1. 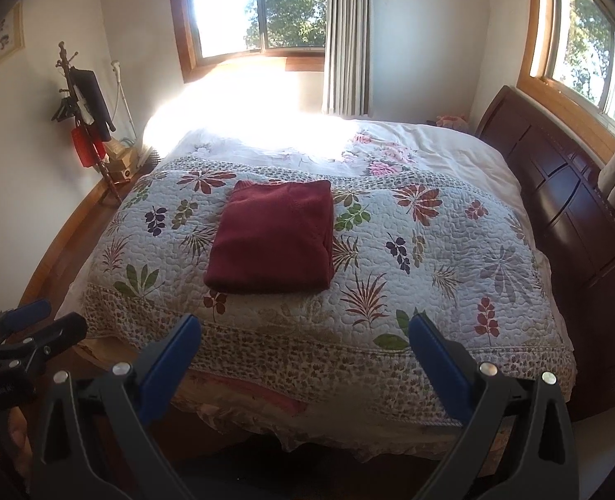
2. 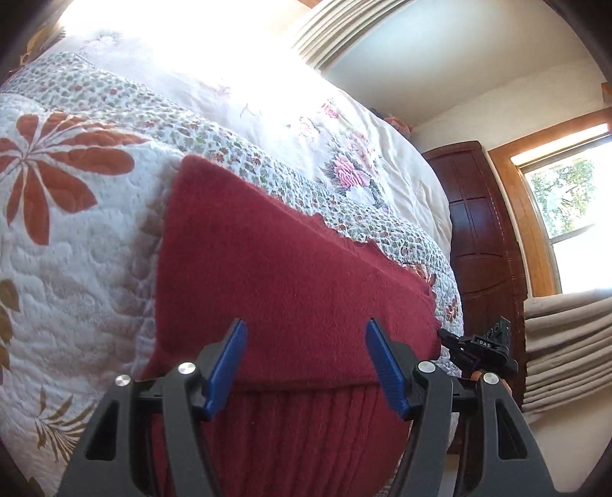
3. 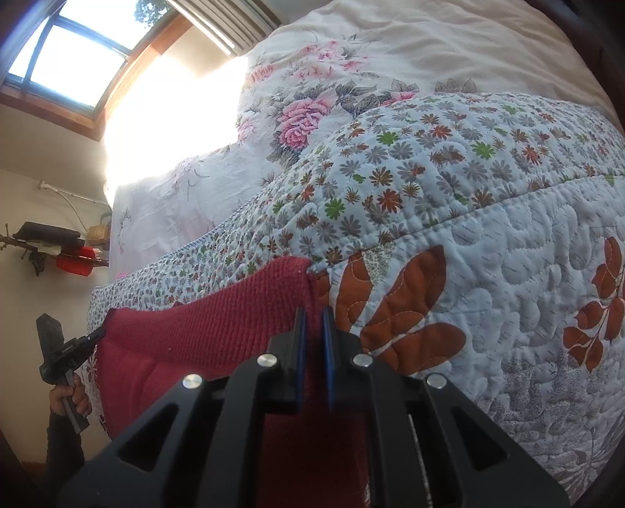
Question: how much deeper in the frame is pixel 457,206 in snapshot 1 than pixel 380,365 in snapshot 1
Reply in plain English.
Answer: by 0.7 feet

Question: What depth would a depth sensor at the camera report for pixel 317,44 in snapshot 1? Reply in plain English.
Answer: The depth is 5.3 feet.

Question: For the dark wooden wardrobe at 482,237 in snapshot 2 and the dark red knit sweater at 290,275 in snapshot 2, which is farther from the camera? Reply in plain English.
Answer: The dark wooden wardrobe is more distant.

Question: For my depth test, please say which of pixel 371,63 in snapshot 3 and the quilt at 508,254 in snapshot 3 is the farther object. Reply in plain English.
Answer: Pixel 371,63 in snapshot 3 is deeper.

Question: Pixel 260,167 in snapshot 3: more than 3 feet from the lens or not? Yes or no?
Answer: No

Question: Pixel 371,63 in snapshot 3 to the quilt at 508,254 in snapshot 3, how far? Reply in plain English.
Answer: About 1.5 feet.

